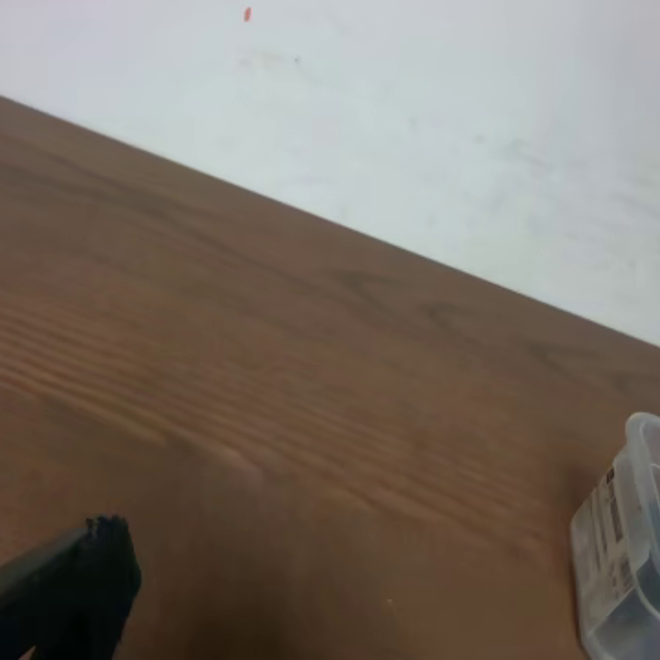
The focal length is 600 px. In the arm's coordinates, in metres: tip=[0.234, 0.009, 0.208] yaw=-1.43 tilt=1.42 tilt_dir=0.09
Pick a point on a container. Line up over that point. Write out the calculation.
Container: at (638, 594)
Spot straight below the gripper: below the picture
Error right in the picture ≈ 0.188 m
Error up in the picture ≈ 0.114 m
Picture right, in the arm's axes = (cos(yaw), sin(yaw)) = (cos(-1.43), sin(-1.43)) = (0.140, -0.990)
Picture up, in the arm's axes = (-sin(yaw), cos(yaw)) = (0.990, 0.140)
Move = error right × picture right + error up × picture up = 0.188 × (0.140, -0.990) + 0.114 × (0.990, 0.140) = (0.139, -0.170) m
Target = tip + move = (0.234, 0.009) + (0.139, -0.170) = (0.373, -0.161) m
Distance to move = √(0.139² + (-0.170)²) = 0.220 m
Lined up before the move (within 0.02 m)? 0.220 ≥ 0.02, so no
